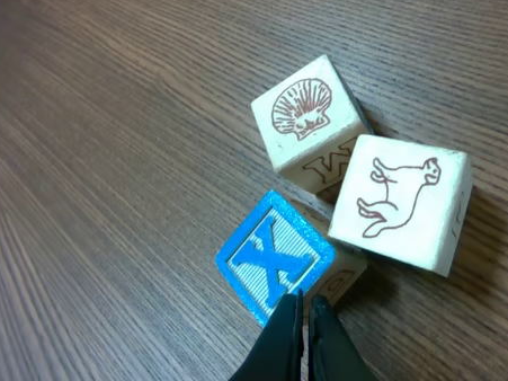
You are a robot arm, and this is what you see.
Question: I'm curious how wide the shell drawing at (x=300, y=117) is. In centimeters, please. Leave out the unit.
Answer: 2.0

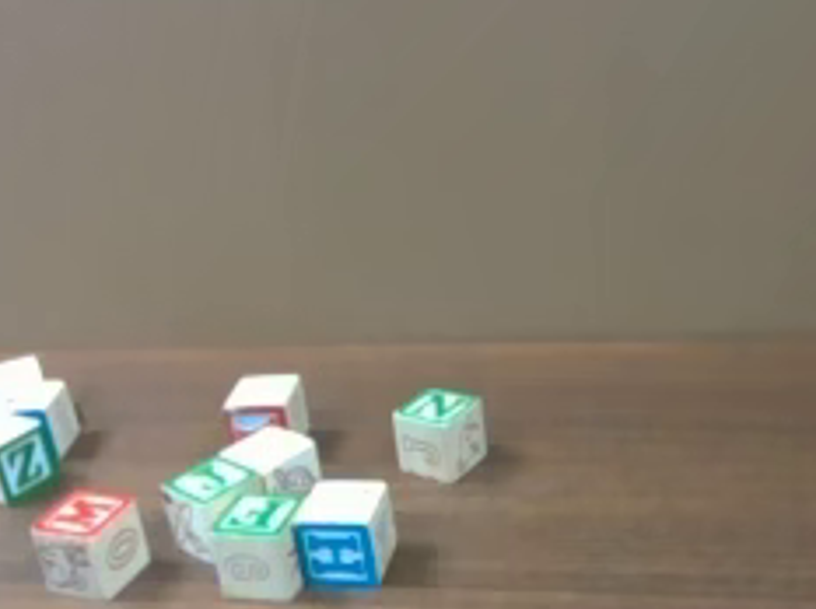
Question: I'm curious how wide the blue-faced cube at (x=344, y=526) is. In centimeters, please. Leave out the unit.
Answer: 3.6

